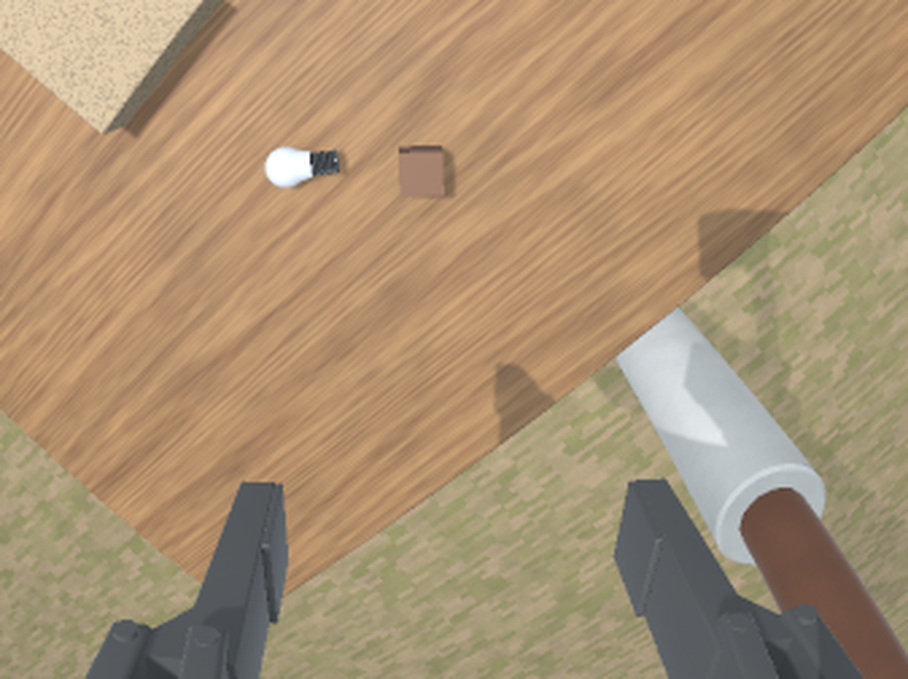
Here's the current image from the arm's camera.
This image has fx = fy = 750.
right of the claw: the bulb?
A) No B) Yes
A

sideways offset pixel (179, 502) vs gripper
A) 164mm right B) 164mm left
B

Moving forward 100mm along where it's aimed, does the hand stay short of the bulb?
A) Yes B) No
A

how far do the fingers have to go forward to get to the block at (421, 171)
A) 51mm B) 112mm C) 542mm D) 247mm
D

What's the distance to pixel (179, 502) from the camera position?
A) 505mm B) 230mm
A

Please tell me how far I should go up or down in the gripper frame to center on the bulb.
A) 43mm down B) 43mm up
B

